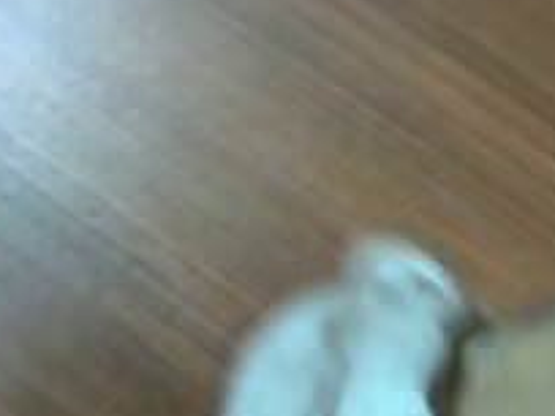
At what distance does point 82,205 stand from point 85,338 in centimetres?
5.6

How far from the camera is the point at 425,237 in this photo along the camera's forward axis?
375 millimetres

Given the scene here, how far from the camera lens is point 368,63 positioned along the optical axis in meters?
0.397

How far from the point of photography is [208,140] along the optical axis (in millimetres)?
394

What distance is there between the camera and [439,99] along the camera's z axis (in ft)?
1.280

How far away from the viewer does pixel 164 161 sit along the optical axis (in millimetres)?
393

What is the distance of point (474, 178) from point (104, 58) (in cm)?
17.0

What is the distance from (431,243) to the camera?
37.5cm

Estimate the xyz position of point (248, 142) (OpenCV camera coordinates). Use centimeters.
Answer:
(-1.0, -2.8, 39.2)

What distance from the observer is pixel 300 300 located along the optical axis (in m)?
0.373

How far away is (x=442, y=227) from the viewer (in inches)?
14.80

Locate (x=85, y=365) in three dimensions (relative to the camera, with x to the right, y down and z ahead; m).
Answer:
(-0.075, 0.064, 0.375)

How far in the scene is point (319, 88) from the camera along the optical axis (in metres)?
0.396

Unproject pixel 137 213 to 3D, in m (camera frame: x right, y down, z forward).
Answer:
(-0.057, 0.002, 0.388)
